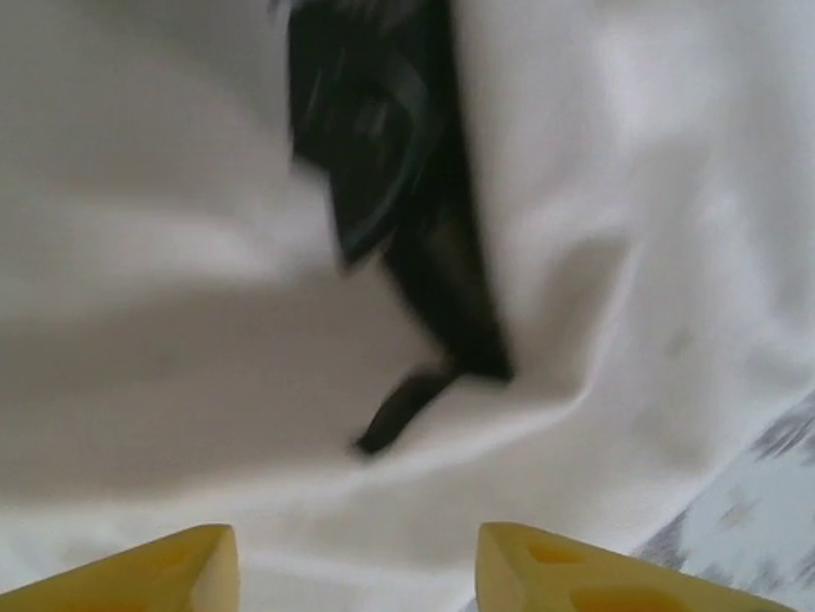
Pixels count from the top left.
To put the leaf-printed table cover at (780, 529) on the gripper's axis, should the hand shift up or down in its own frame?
down

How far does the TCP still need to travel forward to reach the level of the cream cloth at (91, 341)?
approximately 4.7 cm

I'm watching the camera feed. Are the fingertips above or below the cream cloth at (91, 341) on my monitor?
below

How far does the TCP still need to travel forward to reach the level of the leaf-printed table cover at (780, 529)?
approximately 11.1 cm

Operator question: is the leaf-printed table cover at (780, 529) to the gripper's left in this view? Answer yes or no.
no

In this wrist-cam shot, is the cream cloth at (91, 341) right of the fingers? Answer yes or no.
no

